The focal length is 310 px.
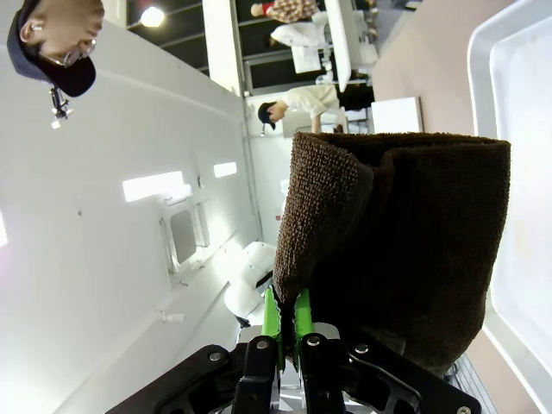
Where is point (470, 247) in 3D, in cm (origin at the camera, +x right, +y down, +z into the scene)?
(8.7, 1.5, 12.2)

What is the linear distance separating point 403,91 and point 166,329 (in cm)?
273.0

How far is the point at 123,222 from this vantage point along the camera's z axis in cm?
233.6

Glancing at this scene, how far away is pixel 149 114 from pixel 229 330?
287.4 centimetres

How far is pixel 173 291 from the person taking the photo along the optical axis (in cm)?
288.2

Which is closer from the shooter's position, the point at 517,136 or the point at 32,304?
the point at 517,136

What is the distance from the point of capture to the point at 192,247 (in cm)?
338.0

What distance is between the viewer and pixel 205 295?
138.56 inches

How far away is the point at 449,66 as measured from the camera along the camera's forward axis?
1.305ft

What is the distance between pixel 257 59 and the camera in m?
5.213

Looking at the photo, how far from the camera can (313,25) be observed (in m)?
3.892

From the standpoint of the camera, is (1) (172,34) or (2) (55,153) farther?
(1) (172,34)

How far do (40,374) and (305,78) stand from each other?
17.962ft

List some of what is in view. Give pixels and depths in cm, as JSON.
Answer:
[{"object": "brown cloth", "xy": [414, 241], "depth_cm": 12.7}]

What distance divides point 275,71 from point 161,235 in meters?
3.801

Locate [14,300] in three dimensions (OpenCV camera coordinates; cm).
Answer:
(-143.7, 47.6, 125.3)

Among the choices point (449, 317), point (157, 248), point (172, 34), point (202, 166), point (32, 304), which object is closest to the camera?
point (449, 317)

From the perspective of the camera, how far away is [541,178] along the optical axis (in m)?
0.226
